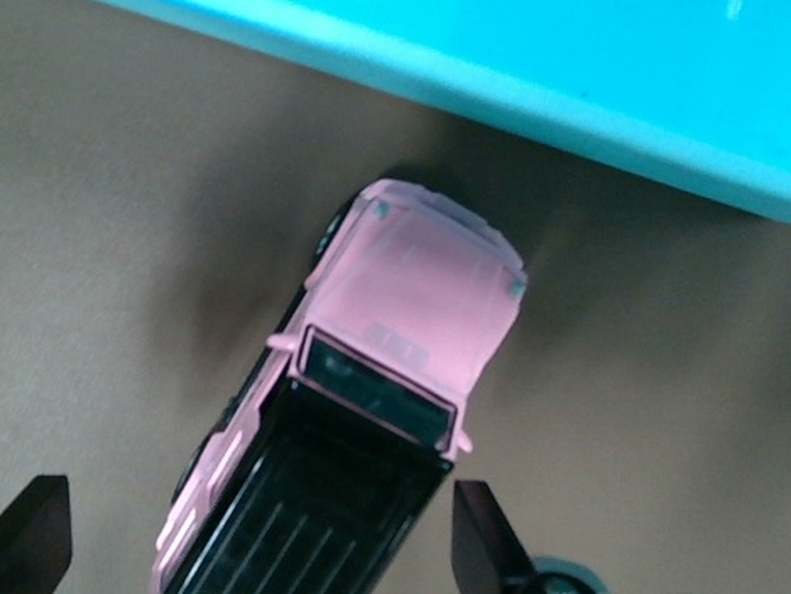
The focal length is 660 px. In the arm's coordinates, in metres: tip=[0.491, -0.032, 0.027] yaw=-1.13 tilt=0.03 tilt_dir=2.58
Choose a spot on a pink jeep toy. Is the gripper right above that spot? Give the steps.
Pink jeep toy: pixel (340, 489)
Going straight down, the gripper lands at: (267, 493)
Gap right in the picture: about 0.017 m
Gap up in the picture: about 0.015 m
Picture right, in the arm's axes = (cos(yaw), sin(yaw)) = (cos(-1.13), sin(-1.13)) = (0.427, -0.904)
Picture up, in the arm's axes = (-sin(yaw), cos(yaw)) = (0.904, 0.427)
Move = gap right * picture right + gap up * picture up = 0.017 * (0.427, -0.904) + 0.015 * (0.904, 0.427) = (0.021, -0.009) m
New position = tip + move = (0.491, -0.032) + (0.021, -0.009) = (0.512, -0.041) m
Distance to move = sqrt(0.021^2 + (-0.009)^2) = 0.023 m
Lined up (within 0.02 m)? 0.023 >= 0.02, so no
